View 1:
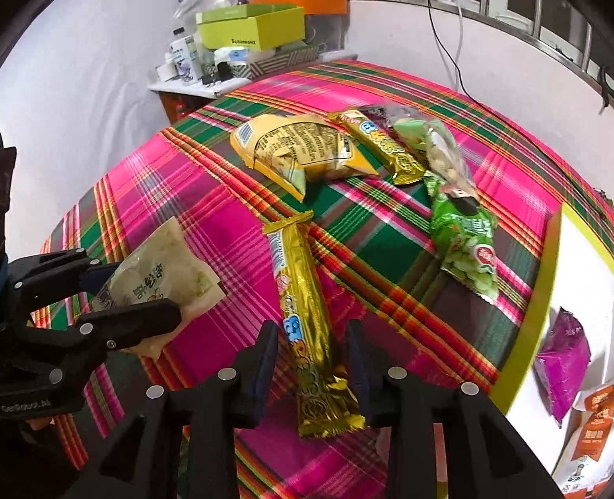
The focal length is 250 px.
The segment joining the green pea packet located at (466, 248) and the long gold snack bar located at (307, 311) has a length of 0.103 meters.
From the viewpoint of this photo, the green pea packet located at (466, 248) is 0.127 meters away.
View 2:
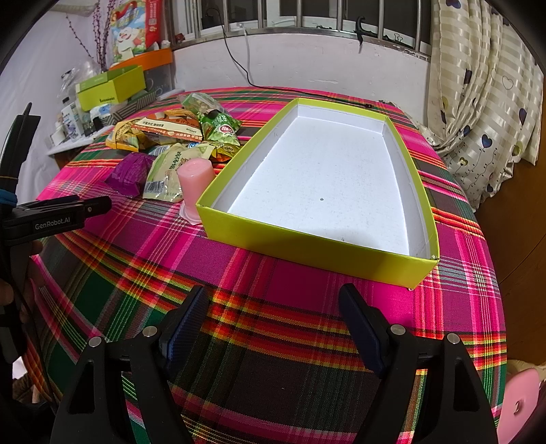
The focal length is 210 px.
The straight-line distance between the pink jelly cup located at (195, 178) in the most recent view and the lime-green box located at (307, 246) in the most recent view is 0.090 meters.
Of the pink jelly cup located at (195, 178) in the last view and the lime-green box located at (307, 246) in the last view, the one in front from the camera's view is the lime-green box.
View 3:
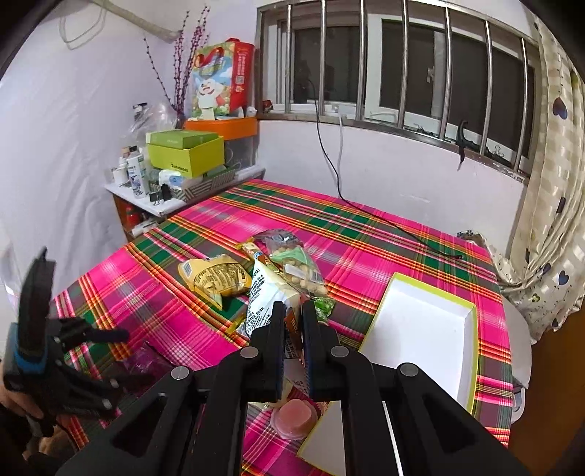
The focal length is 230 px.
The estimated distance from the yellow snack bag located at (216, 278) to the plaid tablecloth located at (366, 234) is 0.324 meters.
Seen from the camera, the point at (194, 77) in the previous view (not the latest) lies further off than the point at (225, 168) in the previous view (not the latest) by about 0.522 meters.
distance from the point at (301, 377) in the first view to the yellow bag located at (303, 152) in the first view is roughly 0.133 meters
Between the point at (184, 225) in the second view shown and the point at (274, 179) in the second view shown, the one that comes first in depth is the point at (184, 225) in the second view shown.
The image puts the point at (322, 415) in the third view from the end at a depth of 0.088 meters.
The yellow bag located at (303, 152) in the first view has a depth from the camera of 0.153 meters.
